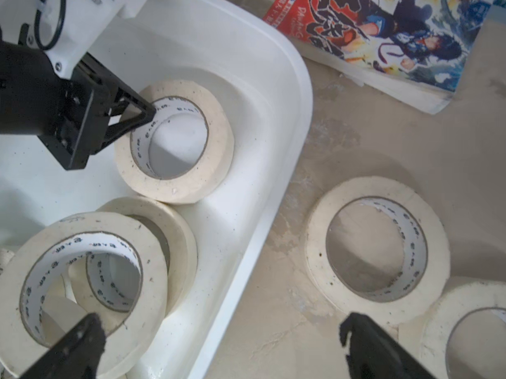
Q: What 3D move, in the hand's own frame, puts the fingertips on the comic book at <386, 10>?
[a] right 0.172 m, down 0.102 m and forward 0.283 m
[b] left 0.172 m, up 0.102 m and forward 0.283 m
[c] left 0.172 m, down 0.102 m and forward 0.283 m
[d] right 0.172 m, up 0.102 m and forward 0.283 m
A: d
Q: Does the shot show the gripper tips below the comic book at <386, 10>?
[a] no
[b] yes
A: b
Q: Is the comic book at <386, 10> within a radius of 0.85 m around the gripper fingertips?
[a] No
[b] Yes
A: b
